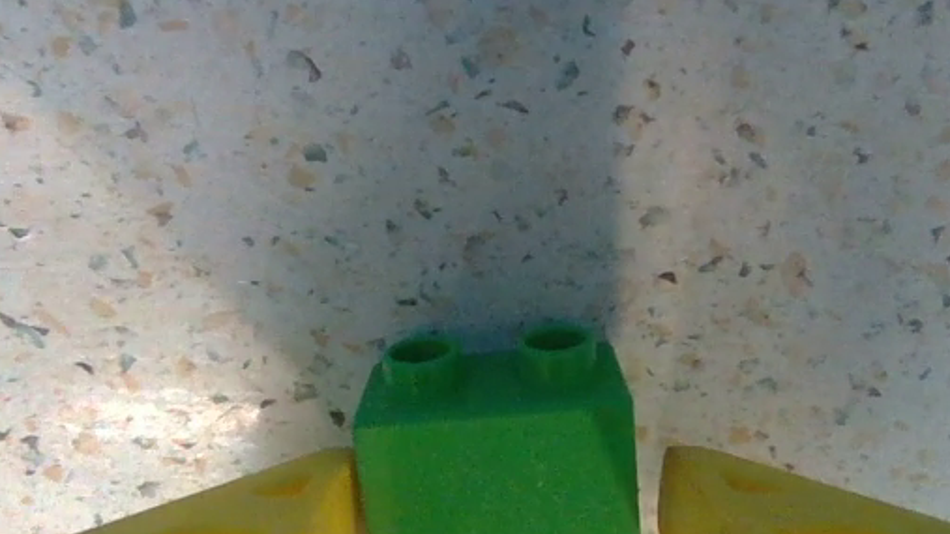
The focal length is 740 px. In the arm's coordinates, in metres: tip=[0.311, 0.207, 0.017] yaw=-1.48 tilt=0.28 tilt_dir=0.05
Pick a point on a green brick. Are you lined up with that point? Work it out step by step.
Green brick: pixel (497, 476)
Where the gripper would land: (514, 486)
Gap right in the image ~ -0.002 m
Gap up in the image ~ 0.007 m
Image right, in the arm's axes = (cos(yaw), sin(yaw)) = (cos(-1.48), sin(-1.48)) = (0.091, -0.996)
Image up, in the arm's axes = (-sin(yaw), cos(yaw)) = (0.996, 0.091)
Move = gap right * image right + gap up * image up = -0.002 * (0.091, -0.996) + 0.007 * (0.996, 0.091) = (0.007, 0.003) m
Goal = tip + move = (0.311, 0.207) + (0.007, 0.003) = (0.318, 0.210) m
Distance to move = sqrt(0.007**2 + 0.003**2) = 0.008 m
Lined up (within 0.02 m)? 0.008 < 0.02, so yes
